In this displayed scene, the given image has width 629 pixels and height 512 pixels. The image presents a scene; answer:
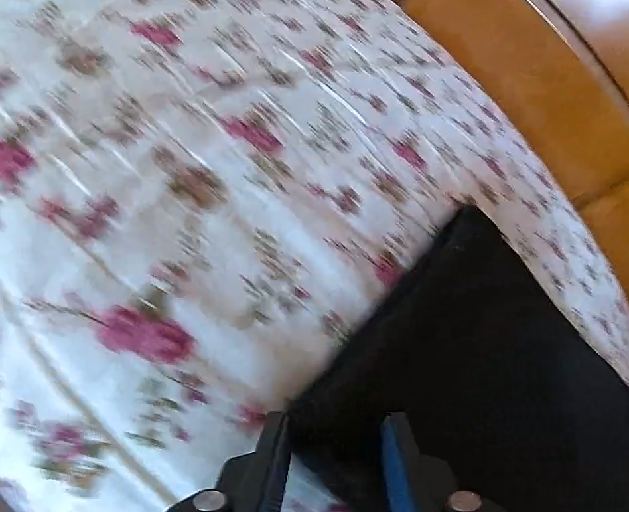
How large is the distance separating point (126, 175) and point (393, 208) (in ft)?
0.487

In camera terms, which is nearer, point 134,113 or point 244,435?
point 244,435

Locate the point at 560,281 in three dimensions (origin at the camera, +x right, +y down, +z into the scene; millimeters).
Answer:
(225, 17, 326)

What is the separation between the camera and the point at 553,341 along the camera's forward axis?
24.4cm

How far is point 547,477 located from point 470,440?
0.071 m

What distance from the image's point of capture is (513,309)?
23.6cm

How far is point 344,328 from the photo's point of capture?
0.172 m

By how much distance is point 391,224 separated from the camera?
22.8cm

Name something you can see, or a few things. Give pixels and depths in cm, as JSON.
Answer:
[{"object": "black pants", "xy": [485, 354], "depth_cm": 20.3}, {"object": "floral bedsheet", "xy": [113, 169], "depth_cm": 14.8}]

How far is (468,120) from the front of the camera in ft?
1.240

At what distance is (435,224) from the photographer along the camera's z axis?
0.833 feet

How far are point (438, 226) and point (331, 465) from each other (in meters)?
0.172

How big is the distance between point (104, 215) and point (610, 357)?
0.441 meters

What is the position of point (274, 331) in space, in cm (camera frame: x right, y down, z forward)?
(-1.5, 2.9, 15.3)

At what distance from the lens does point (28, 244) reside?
0.386 feet

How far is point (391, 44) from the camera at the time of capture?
1.230 feet

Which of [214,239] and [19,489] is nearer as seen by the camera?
[19,489]

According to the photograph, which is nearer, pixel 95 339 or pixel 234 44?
pixel 95 339
